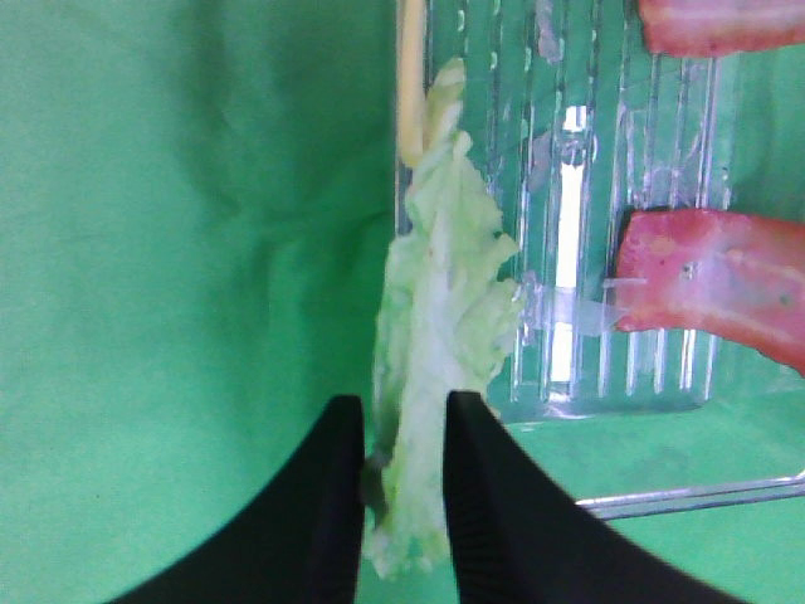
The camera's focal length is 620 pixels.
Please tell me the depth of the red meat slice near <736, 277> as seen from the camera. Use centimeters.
Around 20.8 cm
